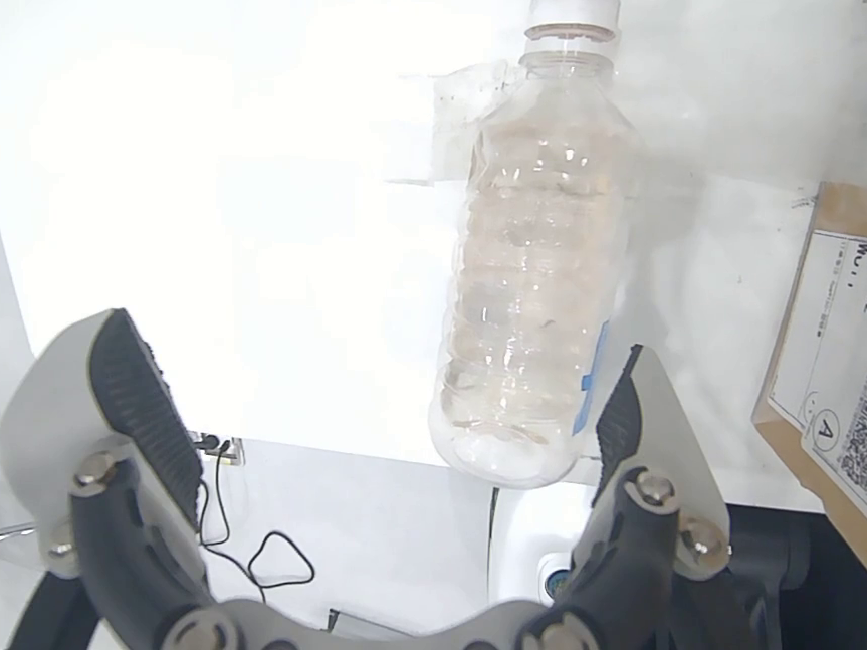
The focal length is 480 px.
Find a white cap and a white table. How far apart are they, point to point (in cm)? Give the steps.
White cap: at (575, 10), depth: about 14.6 cm
White table: at (211, 91), depth: about 23.1 cm
Offset across the image: about 14.5 cm
Depth offset = 23.1 - 14.6 = 8.5 cm
Straight-line distance = sqrt(offset across the image^2 + depth offset^2) = sqrt(14.5^2 + 8.5^2) = 16.8 cm
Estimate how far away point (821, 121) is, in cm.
17.4
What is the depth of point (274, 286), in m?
0.26
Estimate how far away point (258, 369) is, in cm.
27.9
